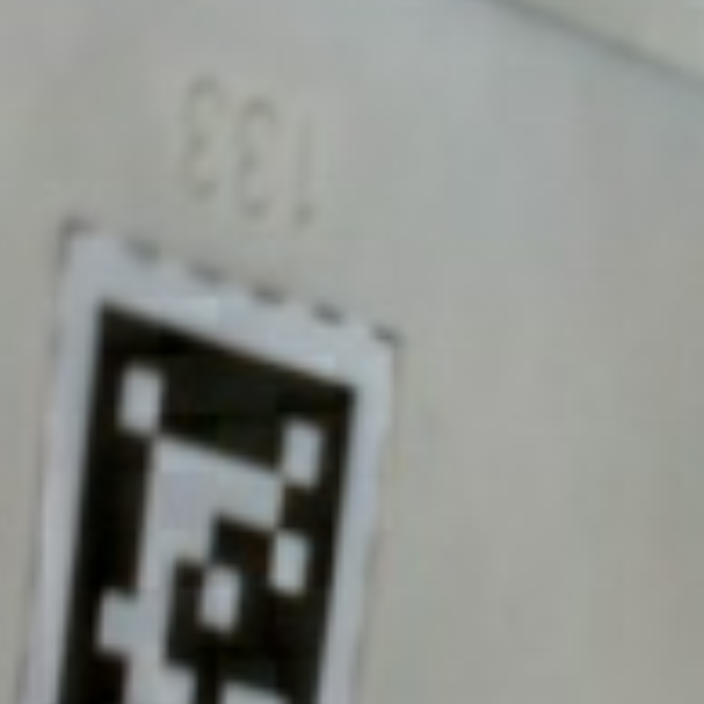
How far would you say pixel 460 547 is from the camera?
0.091 metres

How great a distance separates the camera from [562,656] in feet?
0.305

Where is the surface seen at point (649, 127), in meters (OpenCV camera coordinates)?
(0.023, -0.010, 0.090)

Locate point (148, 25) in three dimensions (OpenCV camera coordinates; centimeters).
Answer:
(-1.5, -1.3, 8.3)

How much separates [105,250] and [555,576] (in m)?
0.038

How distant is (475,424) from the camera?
0.090 m

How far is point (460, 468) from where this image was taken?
0.091m

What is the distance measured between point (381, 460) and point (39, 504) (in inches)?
1.01

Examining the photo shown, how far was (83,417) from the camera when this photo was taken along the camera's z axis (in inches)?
3.32

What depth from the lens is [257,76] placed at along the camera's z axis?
0.280ft

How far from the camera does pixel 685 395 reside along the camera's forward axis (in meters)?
0.092

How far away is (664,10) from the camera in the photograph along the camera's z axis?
125 millimetres

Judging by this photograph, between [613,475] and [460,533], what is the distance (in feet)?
0.042

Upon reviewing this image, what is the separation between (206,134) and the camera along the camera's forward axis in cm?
8.5

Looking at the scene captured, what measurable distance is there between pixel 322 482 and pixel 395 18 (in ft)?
0.067

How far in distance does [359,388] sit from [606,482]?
0.021m

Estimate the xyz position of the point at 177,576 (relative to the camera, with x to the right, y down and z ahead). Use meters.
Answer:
(-0.013, 0.010, 0.086)
